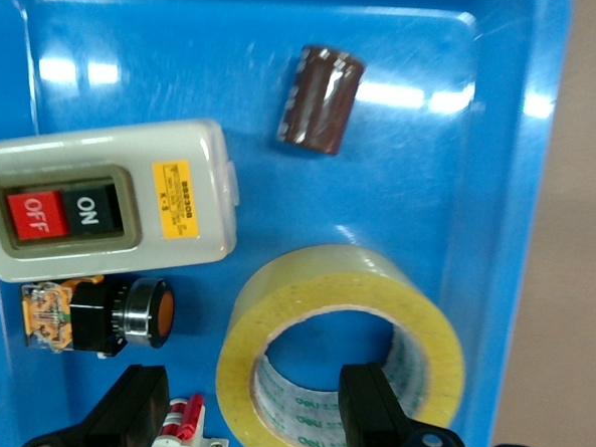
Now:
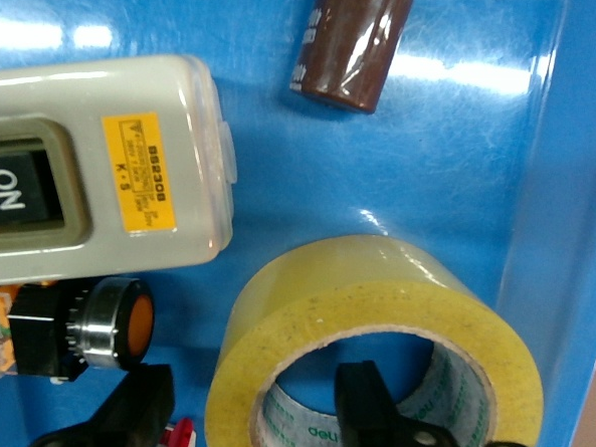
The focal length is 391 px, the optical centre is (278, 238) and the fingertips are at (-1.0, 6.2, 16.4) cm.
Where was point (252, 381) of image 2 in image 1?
[251, 348]
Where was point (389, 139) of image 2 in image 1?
[352, 172]
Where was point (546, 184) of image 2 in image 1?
[471, 205]
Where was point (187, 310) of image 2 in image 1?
[200, 304]
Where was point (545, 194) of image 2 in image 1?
[469, 212]
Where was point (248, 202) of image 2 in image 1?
[248, 219]
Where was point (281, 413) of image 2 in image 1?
[274, 385]
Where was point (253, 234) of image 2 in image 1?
[252, 244]
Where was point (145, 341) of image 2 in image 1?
[168, 326]
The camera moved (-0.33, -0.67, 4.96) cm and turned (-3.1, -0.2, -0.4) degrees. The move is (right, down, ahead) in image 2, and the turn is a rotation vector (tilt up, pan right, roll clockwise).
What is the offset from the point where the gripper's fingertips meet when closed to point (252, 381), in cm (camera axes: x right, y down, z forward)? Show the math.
In image 1: (251, 348)
Lens distortion: small
Without the rotation = (251, 348) rotated by (3.1, 0.2, 0.4) degrees = (252, 325)
Shift in y = 325 − 381 = -56 px
Pixels from centre = 325 − 238 = 87 px
Depth = (focal length × move down − pixels from centre × move ahead) ÷ shift = (391 × (-0.67) − 87 × 4.96) ÷ (-56) = (-261.97 − 431.52) ÷ (-56) = -693.49 ÷ (-56) = 12.4 cm
Right of the camera = (x − centre x) × depth ÷ focal length = (252 − 278) × 12.4 ÷ 391 = -0.8 cm
Down from the camera = (y − centre y) × depth ÷ focal length = (381 − 238) × 12.4 ÷ 391 = 4.5 cm
Offset = (right, down, depth) − fingertips = (-0.8, 4.5, 12.4) − (-1.0, 6.2, 16.4) = (0.2, -1.7, -4.0) cm
Would closing now pinch that exact spot? no
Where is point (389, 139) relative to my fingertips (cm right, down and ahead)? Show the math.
In image 1: (352, 172)
Lens distortion: small
Without the rotation = (352, 172) rotated by (3.1, 0.2, 0.4) degrees = (355, 150)
Shift in x = 355 − 389 = -34 px
Pixels from centre = 355 − 278 = 77 px
Depth = (focal length × move right − pixels from centre × move ahead) ÷ shift = (391 × (-0.33) − 77 × 4.96) ÷ (-34) = (-129.03 − 381.92) ÷ (-34) = -510.95 ÷ (-34) = 15.0 cm
Right of the camera = (x − centre x) × depth ÷ focal length = (389 − 278) × 15.0 ÷ 391 = 4.3 cm
Down from the camera = (y − centre y) × depth ÷ focal length = (139 − 238) × 15.0 ÷ 391 = -3.8 cm
Offset = (right, down, depth) − fingertips = (4.3, -3.8, 15.0) − (-1.0, 6.2, 16.4) = (5.3, -10.0, -1.4) cm
Would closing now pinch that exact spot? no
